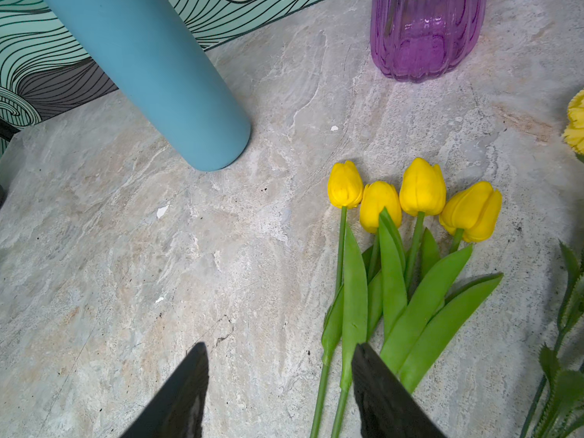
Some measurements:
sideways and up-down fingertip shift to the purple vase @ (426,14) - right: 13.5 cm, then up: 13.1 cm
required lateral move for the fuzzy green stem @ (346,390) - right
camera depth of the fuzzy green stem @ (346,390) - 19.6 cm
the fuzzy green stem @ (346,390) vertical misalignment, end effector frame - down: 11.3 cm
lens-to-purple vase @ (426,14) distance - 24.0 cm
